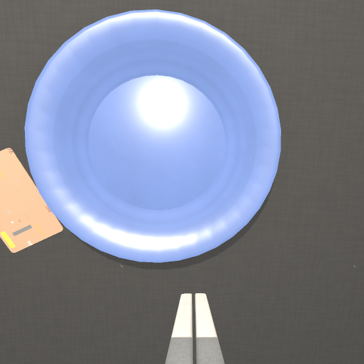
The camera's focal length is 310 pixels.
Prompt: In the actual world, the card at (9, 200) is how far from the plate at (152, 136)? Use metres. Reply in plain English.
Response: The estimated distance from the plate at (152, 136) to the card at (9, 200) is 0.139m.

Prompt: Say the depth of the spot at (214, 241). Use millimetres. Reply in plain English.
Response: The distance between the lens and the spot at (214, 241) is 283mm.

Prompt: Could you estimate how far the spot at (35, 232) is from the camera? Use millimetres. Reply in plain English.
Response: Along the camera's viewing axis, the spot at (35, 232) is 291mm out.

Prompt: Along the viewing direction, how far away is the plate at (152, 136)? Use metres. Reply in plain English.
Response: Seen from the camera, the plate at (152, 136) lies at a depth of 0.269m.

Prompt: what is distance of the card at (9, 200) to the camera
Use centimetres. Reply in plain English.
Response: Along the camera's viewing axis, the card at (9, 200) is 28.1cm out.

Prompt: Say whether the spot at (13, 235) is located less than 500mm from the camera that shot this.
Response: Yes

